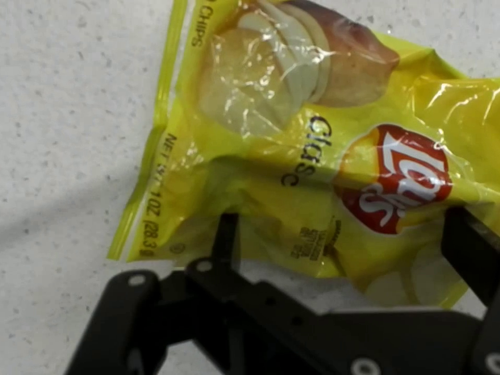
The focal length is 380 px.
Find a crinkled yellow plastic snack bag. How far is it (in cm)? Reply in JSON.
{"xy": [328, 136], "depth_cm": 13.3}
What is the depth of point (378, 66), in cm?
14.1
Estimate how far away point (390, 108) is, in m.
0.147
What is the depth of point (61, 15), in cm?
15.1
